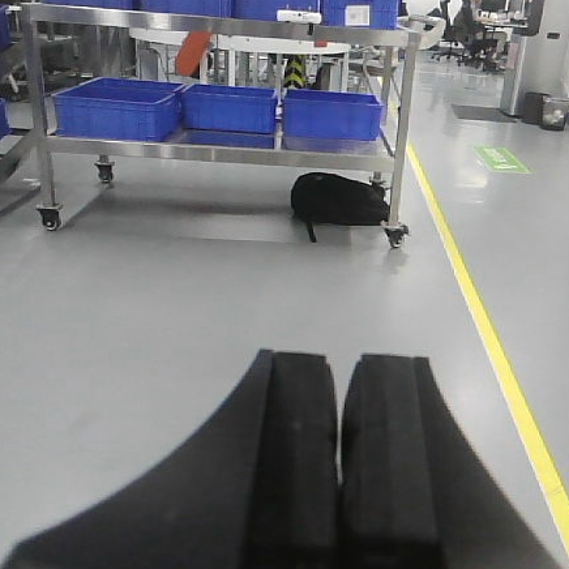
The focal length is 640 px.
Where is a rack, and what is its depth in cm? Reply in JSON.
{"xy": [380, 157], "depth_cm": 246.8}
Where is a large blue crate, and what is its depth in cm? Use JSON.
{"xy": [238, 108], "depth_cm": 271.8}
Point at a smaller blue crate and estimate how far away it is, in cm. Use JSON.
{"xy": [313, 114], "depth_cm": 273.0}
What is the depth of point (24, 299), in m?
2.021
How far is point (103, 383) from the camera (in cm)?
165.0
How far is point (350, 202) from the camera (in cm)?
280.9
